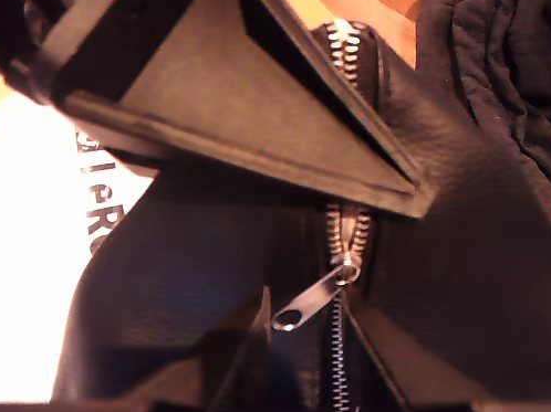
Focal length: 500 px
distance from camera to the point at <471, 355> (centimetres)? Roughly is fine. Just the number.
12

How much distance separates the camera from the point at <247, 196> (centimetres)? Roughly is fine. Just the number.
12

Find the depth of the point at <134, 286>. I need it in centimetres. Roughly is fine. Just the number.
12

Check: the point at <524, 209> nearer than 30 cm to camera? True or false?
true

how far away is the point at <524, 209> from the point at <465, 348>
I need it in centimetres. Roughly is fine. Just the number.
4

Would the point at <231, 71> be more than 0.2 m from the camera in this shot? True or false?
false

